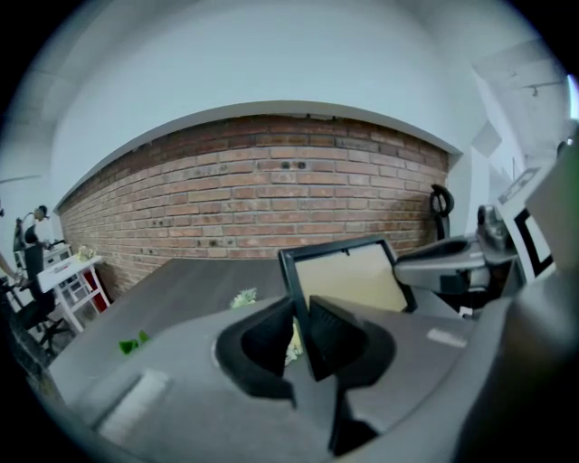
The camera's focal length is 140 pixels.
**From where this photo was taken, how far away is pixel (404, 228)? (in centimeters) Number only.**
67.4

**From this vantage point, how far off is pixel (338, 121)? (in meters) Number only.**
0.519

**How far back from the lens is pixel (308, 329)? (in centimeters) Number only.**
10.1

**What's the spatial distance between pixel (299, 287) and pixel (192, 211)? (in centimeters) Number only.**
71.4

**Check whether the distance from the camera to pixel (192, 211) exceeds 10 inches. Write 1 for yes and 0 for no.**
1

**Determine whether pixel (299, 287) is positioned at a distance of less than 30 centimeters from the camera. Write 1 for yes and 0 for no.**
1

